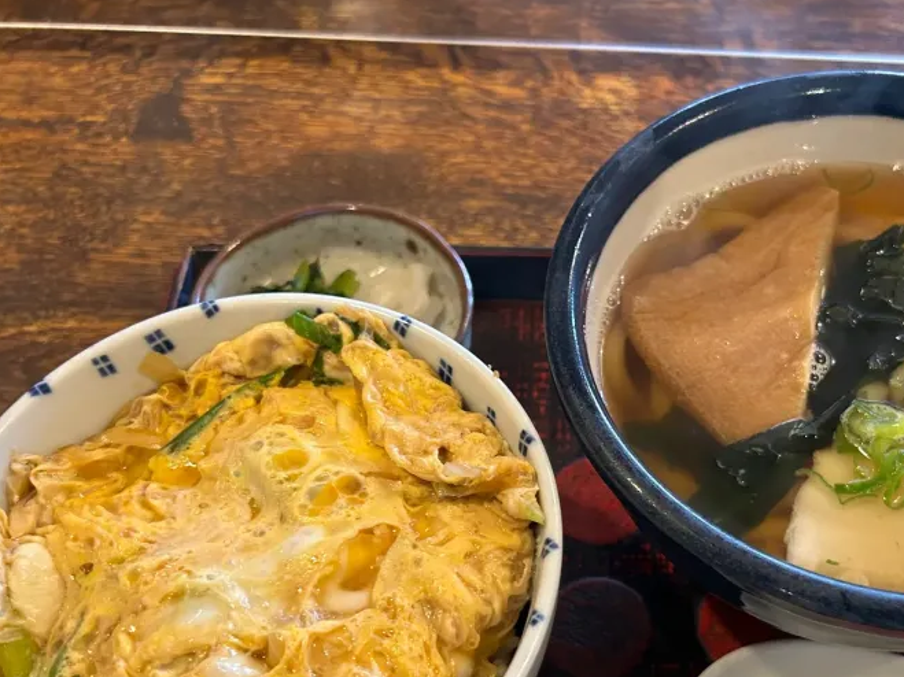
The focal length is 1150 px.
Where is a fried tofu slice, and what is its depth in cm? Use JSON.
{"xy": [740, 318], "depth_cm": 30.3}
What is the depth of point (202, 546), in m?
0.244
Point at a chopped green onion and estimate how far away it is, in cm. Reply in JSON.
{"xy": [218, 410], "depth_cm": 26.6}
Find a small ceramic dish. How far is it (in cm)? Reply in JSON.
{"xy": [357, 248], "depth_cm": 35.4}
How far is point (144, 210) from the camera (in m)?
0.380
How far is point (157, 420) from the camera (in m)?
0.269
